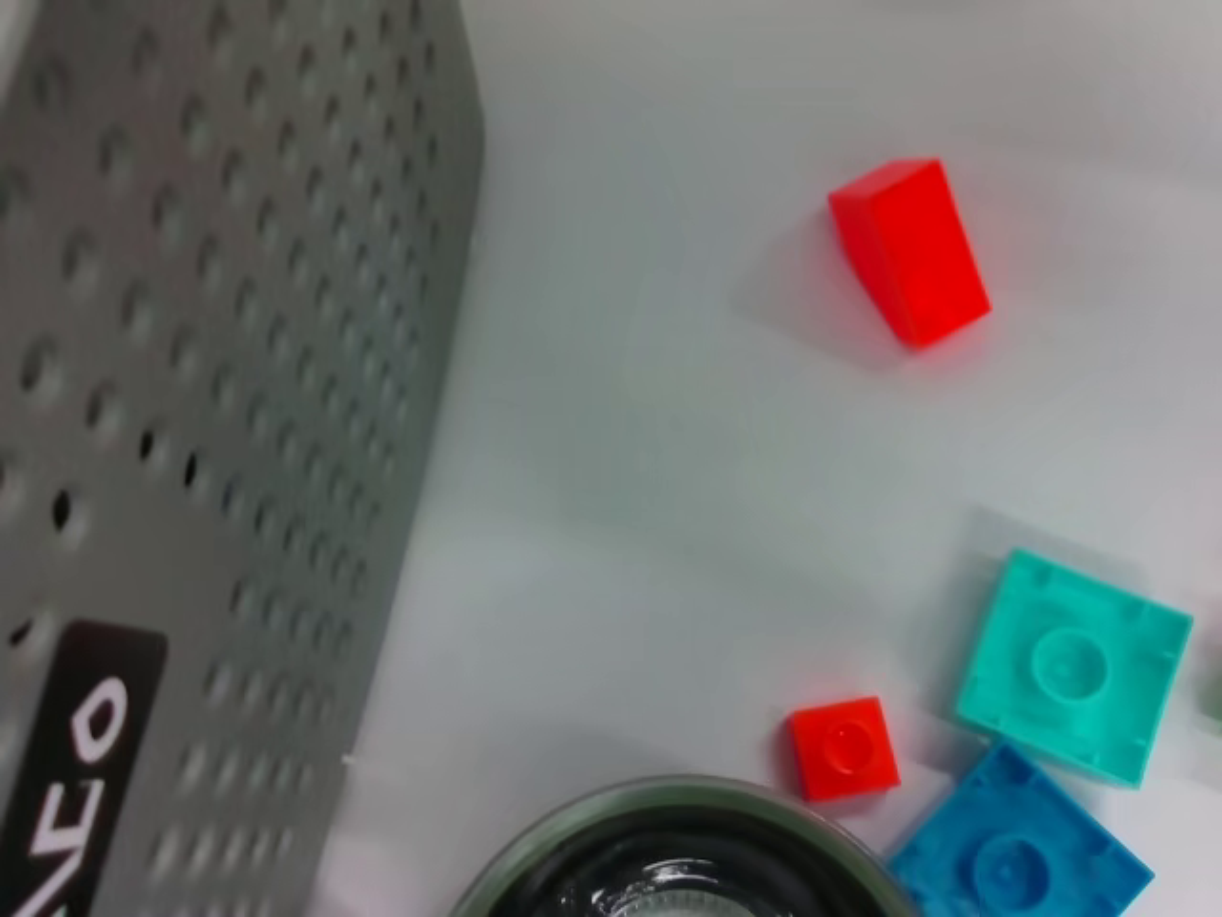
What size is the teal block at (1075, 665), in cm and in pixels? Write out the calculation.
Real span ≈ 3.1 cm
Endpoints: (1043, 749), (1107, 586)
Apparent span = sqrt((1107 - 1043)^2 + (749 - 586)^2) = 175 px
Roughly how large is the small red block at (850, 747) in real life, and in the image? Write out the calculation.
Real span ≈ 1.5 cm
Endpoints: (799, 760), (888, 739)
Apparent span = sqrt((888 - 799)^2 + (760 - 739)^2) = 91 px
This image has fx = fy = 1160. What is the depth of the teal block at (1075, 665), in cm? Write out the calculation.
Distance from the camera = focal length * real span / apparent span = 1160 * 3.1 / 175 = 20.5 cm
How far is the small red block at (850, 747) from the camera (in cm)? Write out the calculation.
Distance from the camera = focal length * real span / apparent span = 1160 * 1.5 / 91 = 19.1 cm
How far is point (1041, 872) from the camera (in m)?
0.192
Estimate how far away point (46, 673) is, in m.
0.106
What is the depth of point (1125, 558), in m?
0.213
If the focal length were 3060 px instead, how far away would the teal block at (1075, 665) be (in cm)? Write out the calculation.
Distance from the camera = focal length * real span / apparent span = 3060 * 3.1 / 175 = 54.2 cm
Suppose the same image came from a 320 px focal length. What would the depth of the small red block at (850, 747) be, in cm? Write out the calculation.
Distance from the camera = focal length * real span / apparent span = 320 * 1.5 / 91 = 5.3 cm
